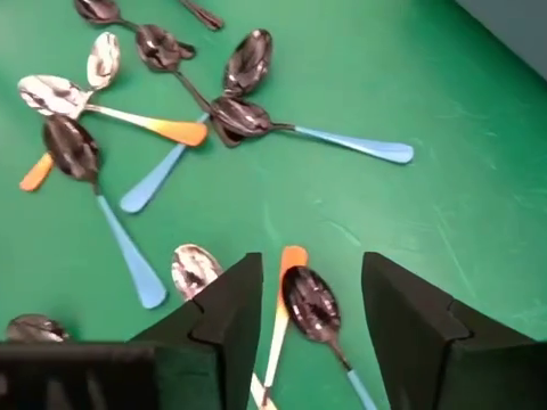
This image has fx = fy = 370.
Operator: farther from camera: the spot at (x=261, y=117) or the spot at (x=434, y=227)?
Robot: the spot at (x=261, y=117)
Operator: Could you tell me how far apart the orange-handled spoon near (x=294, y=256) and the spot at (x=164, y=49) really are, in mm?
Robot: 244 mm
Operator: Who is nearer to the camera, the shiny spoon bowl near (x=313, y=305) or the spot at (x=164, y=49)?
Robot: the shiny spoon bowl near (x=313, y=305)
